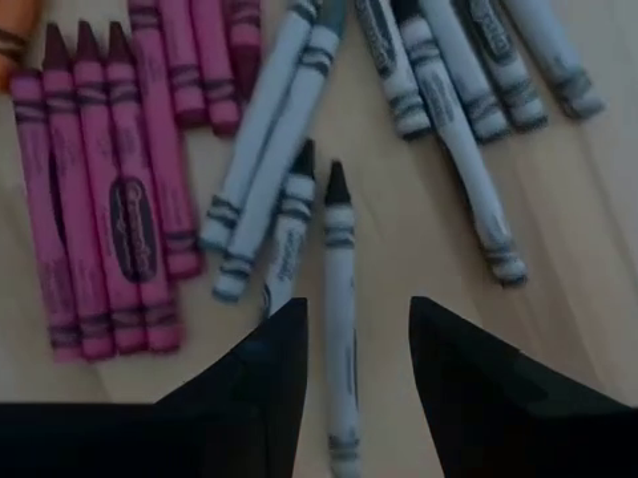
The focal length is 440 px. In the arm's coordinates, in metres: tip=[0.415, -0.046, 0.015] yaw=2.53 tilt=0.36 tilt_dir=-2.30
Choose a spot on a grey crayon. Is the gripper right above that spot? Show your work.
Grey crayon: pixel (340, 308)
Spot straight below the gripper: (349, 304)
Error right in the image ≈ -0.002 m
Error up in the image ≈ -0.002 m
Image right, in the arm's axes = (cos(yaw), sin(yaw)) = (cos(2.53), sin(2.53)) = (-0.819, 0.574)
Image up, in the arm's axes = (-sin(yaw), cos(yaw)) = (-0.574, -0.819)
Move = error right × image right + error up × image up = -0.002 × (-0.819, 0.574) + (-0.002) × (-0.574, -0.819) = (0.003, 0.000) m
Goal = tip + move = (0.415, -0.046) + (0.003, 0.000) = (0.418, -0.046) m
Length of the move = √(0.003² + 0.000²) = 0.003 m
Lined up (within 0.02 m)? 0.003 < 0.02, so yes
